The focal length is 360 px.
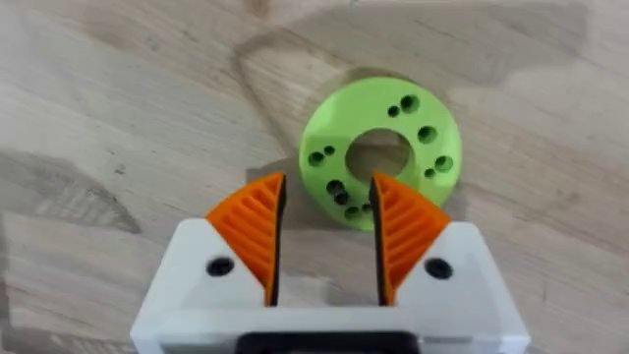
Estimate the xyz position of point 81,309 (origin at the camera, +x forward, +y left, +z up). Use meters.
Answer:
(0.262, 0.173, -0.100)

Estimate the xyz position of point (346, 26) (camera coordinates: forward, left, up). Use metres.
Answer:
(0.195, -0.015, 0.079)

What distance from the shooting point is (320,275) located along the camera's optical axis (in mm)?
241

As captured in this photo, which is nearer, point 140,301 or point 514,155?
point 514,155

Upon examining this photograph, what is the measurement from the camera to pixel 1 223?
245 mm

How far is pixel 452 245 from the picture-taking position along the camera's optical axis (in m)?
0.145

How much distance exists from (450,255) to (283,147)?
115 millimetres

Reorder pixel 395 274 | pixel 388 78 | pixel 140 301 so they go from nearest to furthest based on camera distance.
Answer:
pixel 395 274
pixel 388 78
pixel 140 301

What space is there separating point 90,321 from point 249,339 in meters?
0.226

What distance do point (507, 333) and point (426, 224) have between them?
0.063 m

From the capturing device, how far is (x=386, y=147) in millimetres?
211

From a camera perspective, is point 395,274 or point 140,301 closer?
point 395,274

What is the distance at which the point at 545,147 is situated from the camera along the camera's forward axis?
0.207 metres

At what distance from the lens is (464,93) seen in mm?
201

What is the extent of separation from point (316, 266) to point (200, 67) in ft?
0.473

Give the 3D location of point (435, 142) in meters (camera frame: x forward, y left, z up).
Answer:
(0.190, -0.062, 0.016)

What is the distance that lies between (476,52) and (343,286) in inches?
6.50

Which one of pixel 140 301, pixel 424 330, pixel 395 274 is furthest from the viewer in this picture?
pixel 140 301

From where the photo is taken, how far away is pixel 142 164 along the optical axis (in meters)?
0.226

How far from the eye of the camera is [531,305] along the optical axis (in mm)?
238

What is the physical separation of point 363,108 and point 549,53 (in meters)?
0.105

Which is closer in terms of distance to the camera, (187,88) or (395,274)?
(395,274)

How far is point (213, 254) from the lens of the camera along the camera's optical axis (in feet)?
0.470
